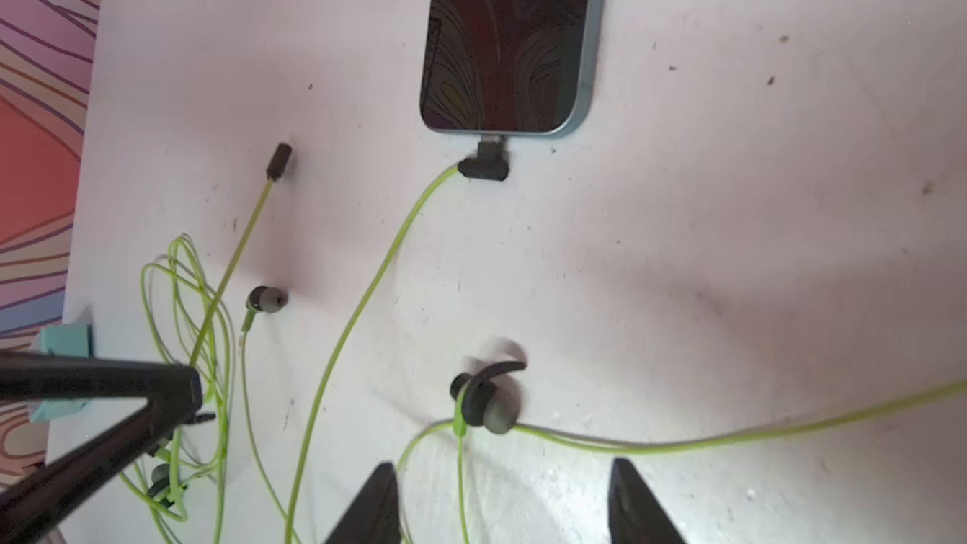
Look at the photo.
Looking at the wrist camera feed, what's the up/down separation between the plug at pixel [483, 166] and the gripper's pointing line?
=> Up 23 millimeters.
How far forward must the end effector still travel before its fingertips draw level with the plug at pixel [483, 166]?
=> 102 millimeters.
How far does the plug at pixel [483, 166] sit to either side of the jaws?
=> Left 10 millimeters.
